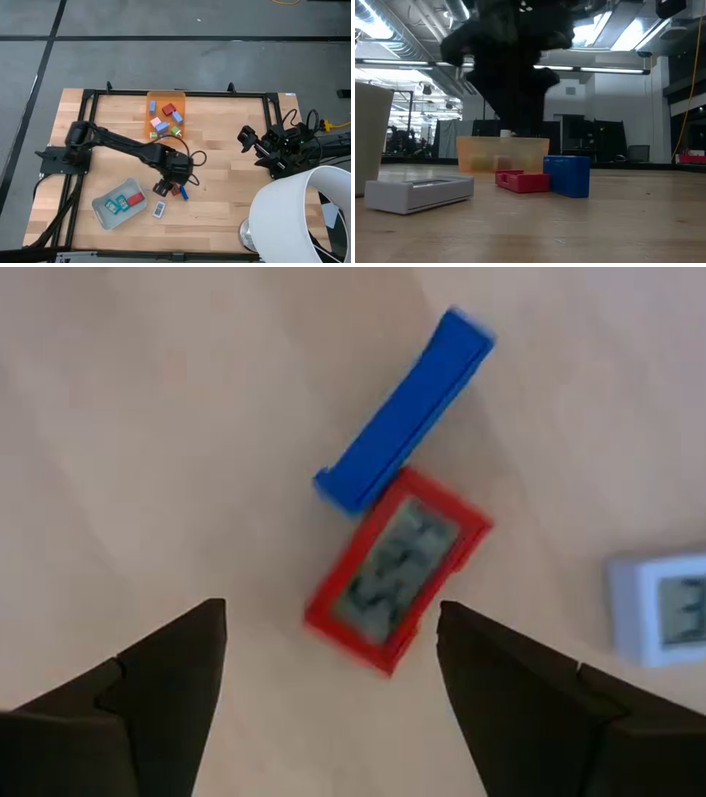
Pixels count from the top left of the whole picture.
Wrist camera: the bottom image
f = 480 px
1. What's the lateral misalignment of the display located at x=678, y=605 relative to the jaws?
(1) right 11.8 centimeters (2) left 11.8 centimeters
(1)
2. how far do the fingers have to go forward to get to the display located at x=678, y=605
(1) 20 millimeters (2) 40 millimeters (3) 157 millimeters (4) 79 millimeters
(2)
